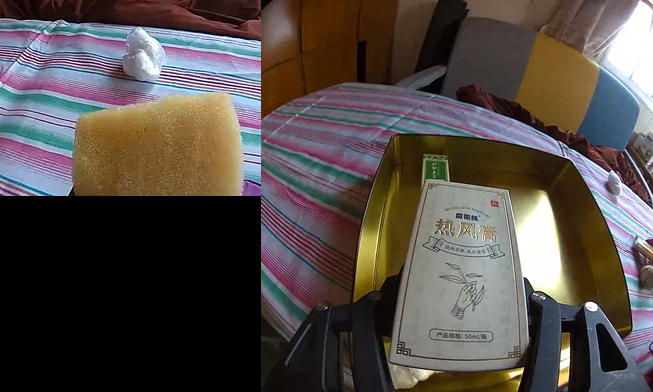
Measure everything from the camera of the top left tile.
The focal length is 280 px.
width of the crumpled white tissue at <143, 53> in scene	4 cm
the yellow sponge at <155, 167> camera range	10 cm
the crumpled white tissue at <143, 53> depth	28 cm
